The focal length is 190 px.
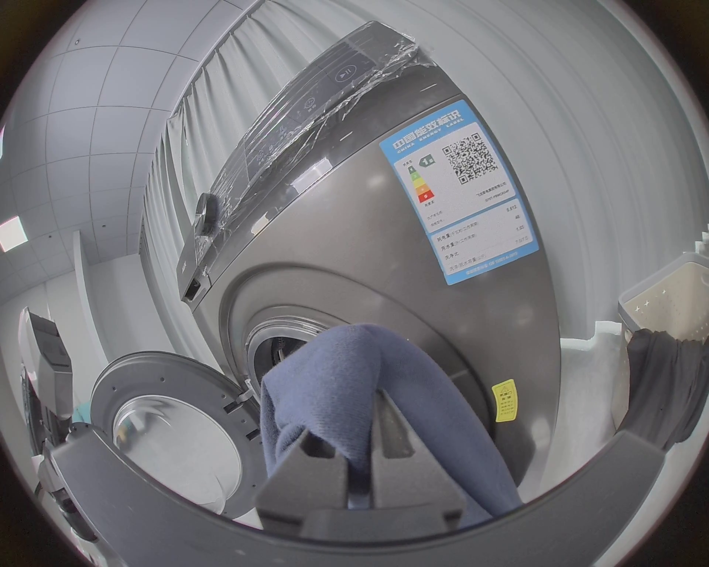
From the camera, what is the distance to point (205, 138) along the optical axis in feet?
3.05

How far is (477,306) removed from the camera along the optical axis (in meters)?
0.12

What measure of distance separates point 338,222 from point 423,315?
0.312 feet

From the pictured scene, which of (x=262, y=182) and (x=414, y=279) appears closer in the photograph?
(x=414, y=279)

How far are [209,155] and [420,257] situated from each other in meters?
1.54

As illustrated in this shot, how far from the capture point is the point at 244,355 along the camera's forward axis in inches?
11.88

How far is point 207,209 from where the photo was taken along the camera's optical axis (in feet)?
0.64

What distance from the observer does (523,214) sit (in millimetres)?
90

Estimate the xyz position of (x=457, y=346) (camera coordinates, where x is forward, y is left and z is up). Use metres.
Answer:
(0.132, -0.078, -0.049)

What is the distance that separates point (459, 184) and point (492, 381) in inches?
5.93

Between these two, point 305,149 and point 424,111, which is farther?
point 305,149

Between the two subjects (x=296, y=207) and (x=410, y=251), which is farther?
(x=296, y=207)

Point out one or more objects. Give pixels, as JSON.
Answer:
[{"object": "dark garment", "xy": [665, 384]}, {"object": "blue garment", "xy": [368, 384]}]

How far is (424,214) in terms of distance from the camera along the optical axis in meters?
0.12

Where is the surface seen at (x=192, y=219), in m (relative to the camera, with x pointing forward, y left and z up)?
(1.068, 1.151, 0.452)

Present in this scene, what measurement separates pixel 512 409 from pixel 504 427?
2.8cm

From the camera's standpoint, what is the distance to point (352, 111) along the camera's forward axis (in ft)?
0.36

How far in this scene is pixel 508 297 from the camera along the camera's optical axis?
0.11m
